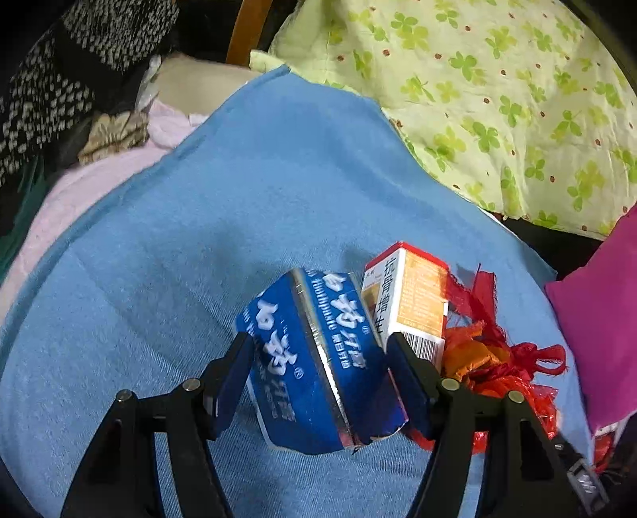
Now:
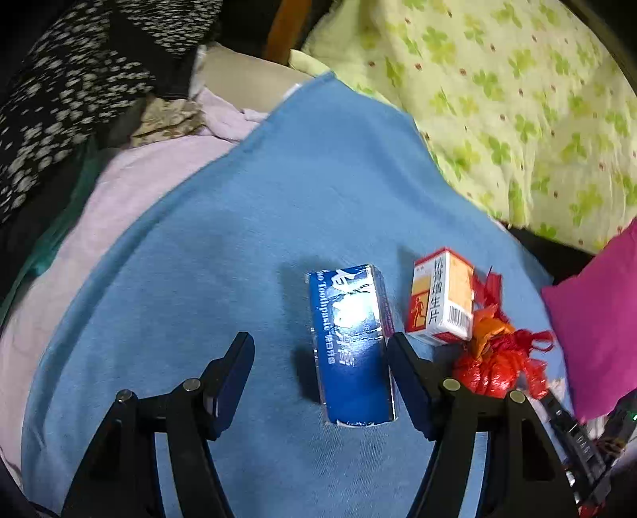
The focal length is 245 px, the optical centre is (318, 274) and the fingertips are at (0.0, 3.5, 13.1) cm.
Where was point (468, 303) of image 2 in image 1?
[435, 321]
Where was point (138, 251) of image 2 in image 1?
[59, 268]
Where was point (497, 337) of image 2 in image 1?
[480, 370]
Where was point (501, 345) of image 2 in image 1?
[492, 371]
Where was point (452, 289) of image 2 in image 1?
[406, 304]
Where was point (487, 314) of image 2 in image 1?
[470, 333]
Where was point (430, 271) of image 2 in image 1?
[379, 277]
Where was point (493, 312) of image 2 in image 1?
[479, 329]
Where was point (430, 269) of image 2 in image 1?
[380, 275]
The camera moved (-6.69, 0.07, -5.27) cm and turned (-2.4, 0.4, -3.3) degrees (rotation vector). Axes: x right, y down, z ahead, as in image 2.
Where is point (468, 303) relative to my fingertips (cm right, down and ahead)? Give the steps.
Same point in image 1: (435, 321)
Lens distortion: too large to triangulate
Depth by eye ~ 19.5 cm
Right of the camera ~ 13.9 cm
Down from the camera ~ 2.7 cm
From the fingertips = (right, down, depth) - fingertips = (13.9, 2.7, 19.5) - (0.0, 3.5, 13.1) = (13.9, -0.8, 6.4) cm
Would closing now pinch that exact spot? no
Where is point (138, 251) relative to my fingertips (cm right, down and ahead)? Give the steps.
Same point in image 1: (59, 268)
Lens distortion: too large to triangulate
Depth by eye ~ 15.9 cm
Right of the camera ~ -14.6 cm
Down from the camera ~ -1.9 cm
From the fingertips = (right, down, depth) - fingertips = (-14.6, -1.9, 15.9) - (0.0, 3.5, 13.1) = (-14.6, -5.4, 2.8) cm
Would closing now pinch that exact spot? no
